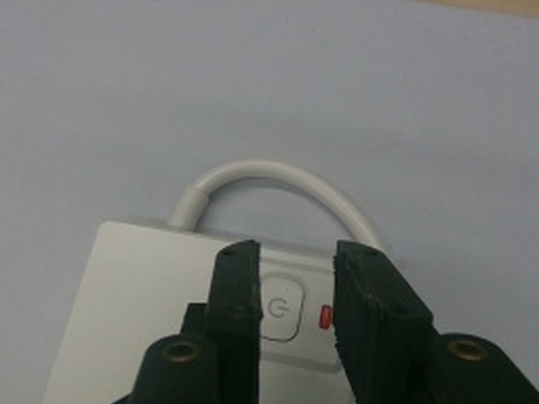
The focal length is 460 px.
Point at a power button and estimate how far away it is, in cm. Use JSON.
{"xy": [281, 289], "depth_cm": 13.4}
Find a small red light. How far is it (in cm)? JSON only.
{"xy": [323, 325], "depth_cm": 13.0}
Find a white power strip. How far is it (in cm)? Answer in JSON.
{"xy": [150, 268], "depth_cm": 13.9}
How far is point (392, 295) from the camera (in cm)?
7.9
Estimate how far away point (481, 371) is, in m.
0.066
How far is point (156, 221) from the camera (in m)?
0.170
